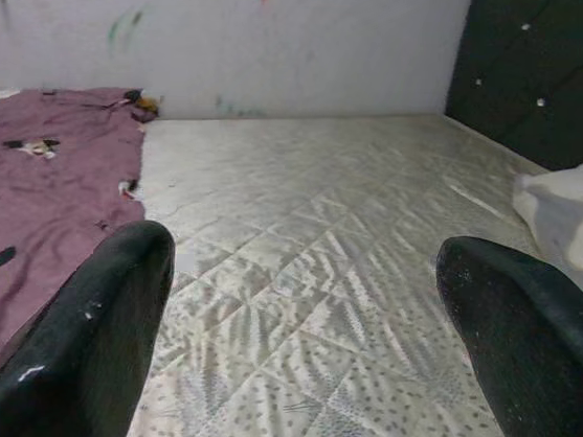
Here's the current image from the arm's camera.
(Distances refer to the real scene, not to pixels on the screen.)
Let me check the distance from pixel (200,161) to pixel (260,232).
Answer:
36 cm.
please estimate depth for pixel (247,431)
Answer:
46 cm.
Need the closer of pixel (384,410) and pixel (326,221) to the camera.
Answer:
Pixel (384,410).
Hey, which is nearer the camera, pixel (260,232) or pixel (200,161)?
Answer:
Pixel (260,232).
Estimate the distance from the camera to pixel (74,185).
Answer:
88 cm.
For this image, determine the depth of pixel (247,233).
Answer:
80 cm.
